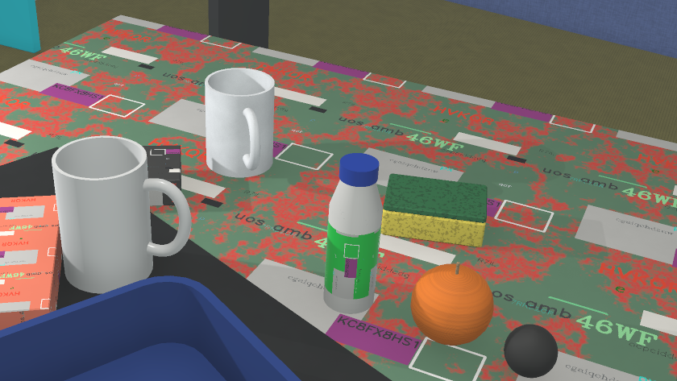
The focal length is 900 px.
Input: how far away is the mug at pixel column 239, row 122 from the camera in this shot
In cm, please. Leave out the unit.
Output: 87.9
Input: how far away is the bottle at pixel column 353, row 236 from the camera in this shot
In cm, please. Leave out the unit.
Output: 69.4
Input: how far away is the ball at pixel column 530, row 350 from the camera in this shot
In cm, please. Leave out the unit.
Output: 65.6
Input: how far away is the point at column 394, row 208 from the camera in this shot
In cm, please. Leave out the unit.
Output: 81.7
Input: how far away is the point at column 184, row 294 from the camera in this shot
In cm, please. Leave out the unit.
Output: 65.8
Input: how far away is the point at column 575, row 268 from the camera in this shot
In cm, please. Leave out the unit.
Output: 80.7
